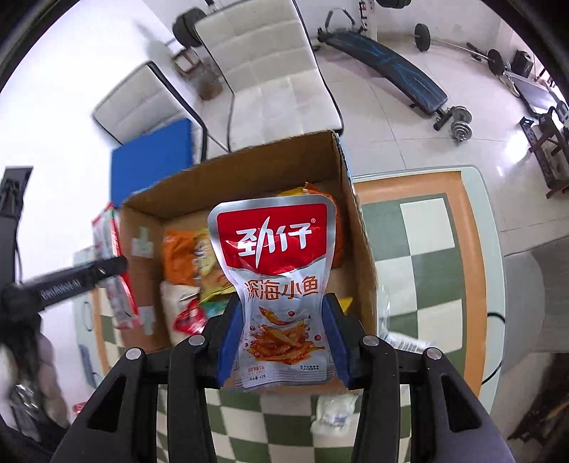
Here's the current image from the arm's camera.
- camera range to the green-checked table at (420,249): 289 millimetres.
- foreground pick, the silver-and-red fish snack pouch at (279,285) vs pixel (181,359): Pixel (181,359).
- direct distance pixel (181,359)–the green-checked table at (420,249): 338 millimetres.
- depth of pixel (241,426): 320 millimetres.
- pixel (266,235)-pixel (399,204) closer to camera: Pixel (266,235).
